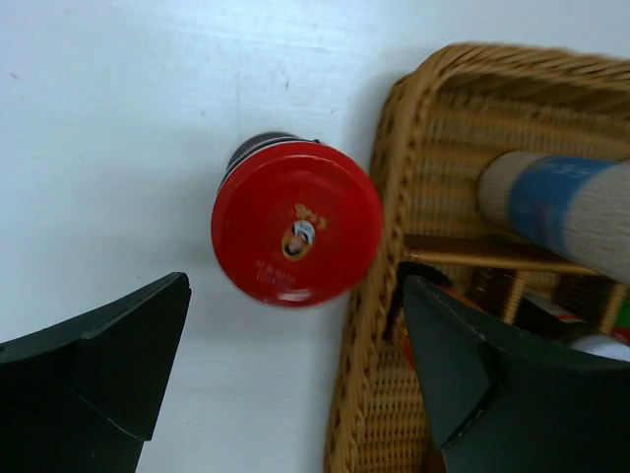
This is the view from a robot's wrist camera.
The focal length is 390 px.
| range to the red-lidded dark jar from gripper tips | 22 mm |
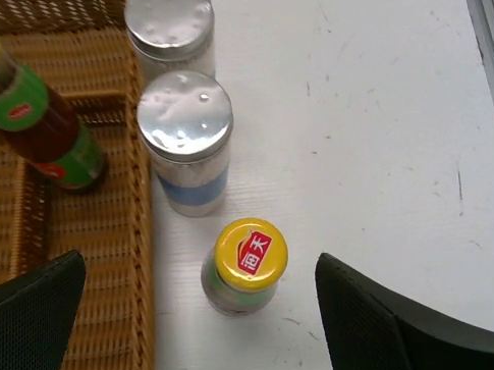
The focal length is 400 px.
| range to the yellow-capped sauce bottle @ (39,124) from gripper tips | 170 mm |
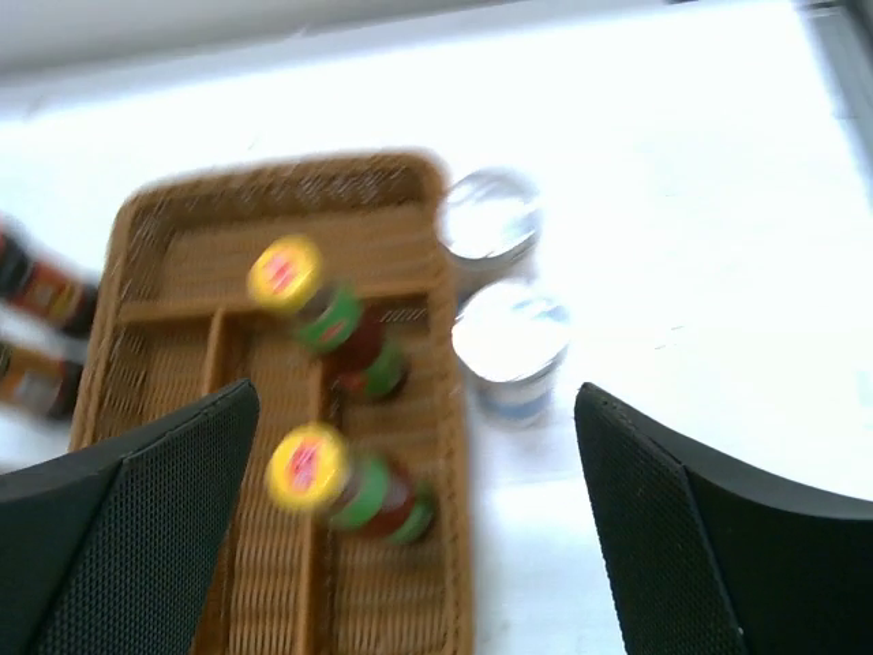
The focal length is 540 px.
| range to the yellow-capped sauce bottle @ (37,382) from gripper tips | 400 mm |
